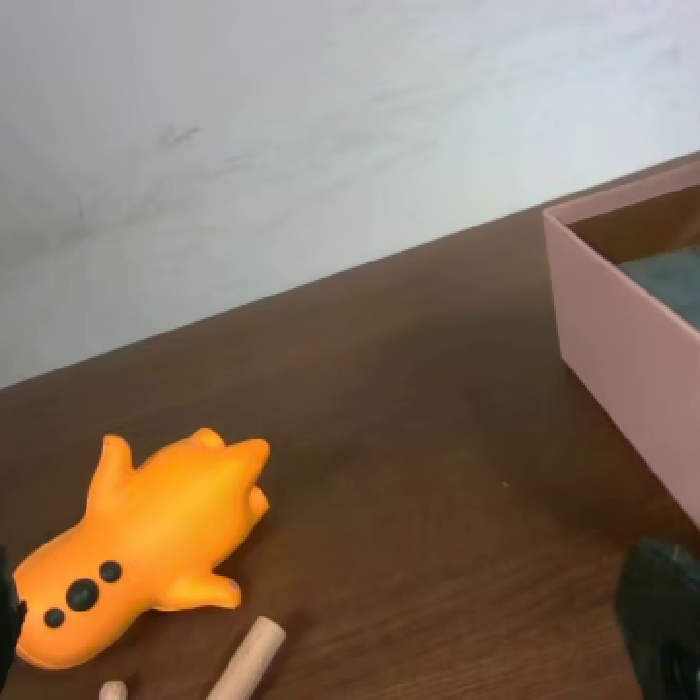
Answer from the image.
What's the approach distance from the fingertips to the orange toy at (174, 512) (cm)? about 17.2 centimeters
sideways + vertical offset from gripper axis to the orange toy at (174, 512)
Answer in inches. left: 2.9 inches; down: 5.3 inches
